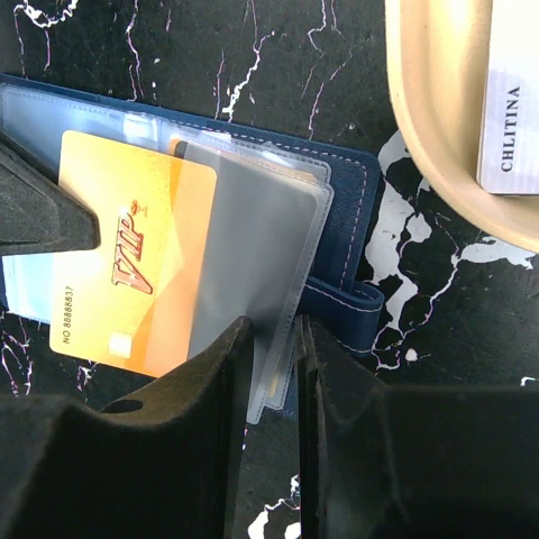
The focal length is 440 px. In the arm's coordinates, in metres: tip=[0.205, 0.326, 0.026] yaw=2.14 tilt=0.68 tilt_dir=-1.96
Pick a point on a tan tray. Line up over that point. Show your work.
Tan tray: pixel (437, 38)
Where the gripper would land: (274, 322)
Offset right in the picture ≈ 0.044 m
Offset up in the picture ≈ 0.085 m
Picture right, in the arm's axes = (cos(yaw), sin(yaw)) = (cos(2.14), sin(2.14)) = (-0.539, 0.842)
Picture up, in the arm's axes = (-sin(yaw), cos(yaw)) = (-0.842, -0.539)
Move = offset right * picture right + offset up * picture up = 0.044 * (-0.539, 0.842) + 0.085 * (-0.842, -0.539) = (-0.095, -0.009) m
Goal = tip + move = (0.205, 0.326) + (-0.095, -0.009) = (0.110, 0.317) m
Distance to move = sqrt((-0.095)^2 + (-0.009)^2) = 0.095 m
Lined up to begin with (within 0.02 m)? 0.095 >= 0.02, so no
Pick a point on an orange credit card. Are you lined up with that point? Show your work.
Orange credit card: pixel (122, 294)
Where the gripper would land: (274, 322)
Offset right in the picture ≈ -0.057 m
Offset up in the picture ≈ 0.003 m
Picture right, in the arm's axes = (cos(yaw), sin(yaw)) = (cos(2.14), sin(2.14)) = (-0.539, 0.842)
Picture up, in the arm's axes = (-sin(yaw), cos(yaw)) = (-0.842, -0.539)
Move = offset right * picture right + offset up * picture up = -0.057 * (-0.539, 0.842) + 0.003 * (-0.842, -0.539) = (0.028, -0.050) m
Goal = tip + move = (0.205, 0.326) + (0.028, -0.050) = (0.233, 0.276) m
Distance to move = sqrt(0.028^2 + (-0.050)^2) = 0.057 m
Lined up (within 0.02 m)? 0.057 >= 0.02, so no
